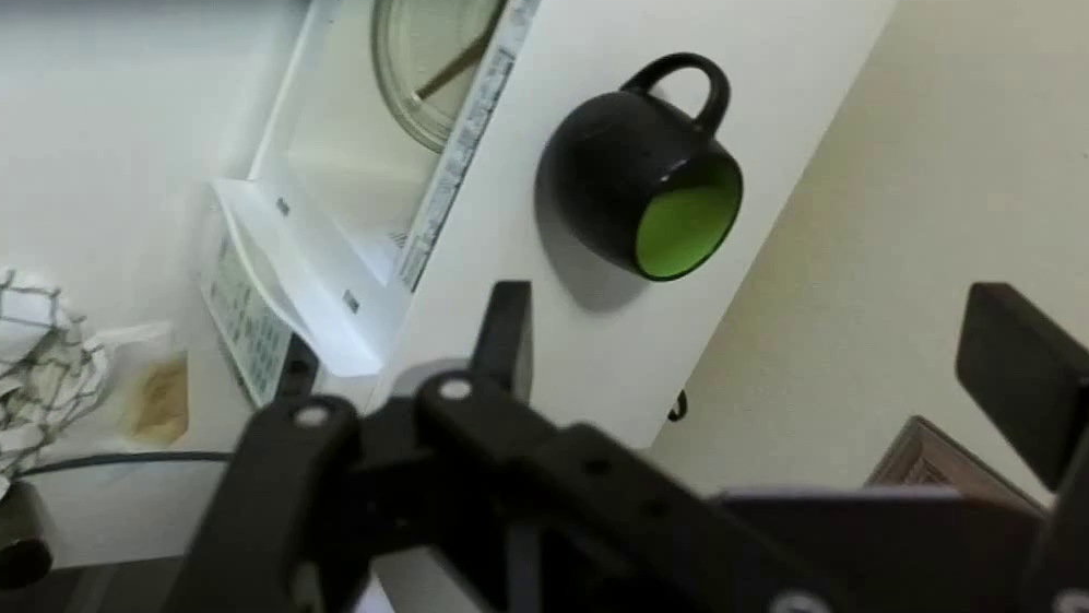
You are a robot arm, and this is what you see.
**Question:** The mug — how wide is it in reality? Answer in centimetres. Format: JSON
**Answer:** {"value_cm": 10.9}

